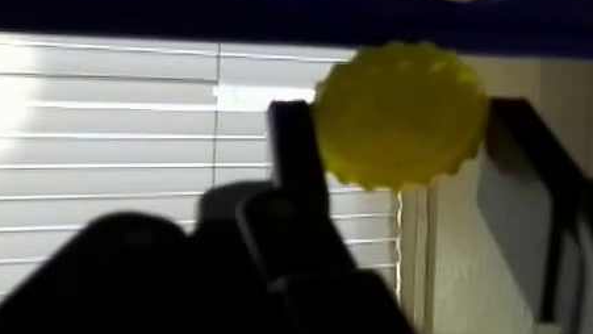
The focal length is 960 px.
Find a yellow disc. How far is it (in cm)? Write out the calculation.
Pixel: (403, 100)
Edges: (389, 44), (414, 186)
Apparent size = √((414 - 389)² + (186 - 44)²) = 144 px
Actual size ≈ 2.5 cm
Depth = focal length · actual size / apparent size = 960 · 2.5 / 144 = 16.7 cm
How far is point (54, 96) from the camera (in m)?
0.66
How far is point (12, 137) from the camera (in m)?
0.65
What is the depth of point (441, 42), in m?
0.17
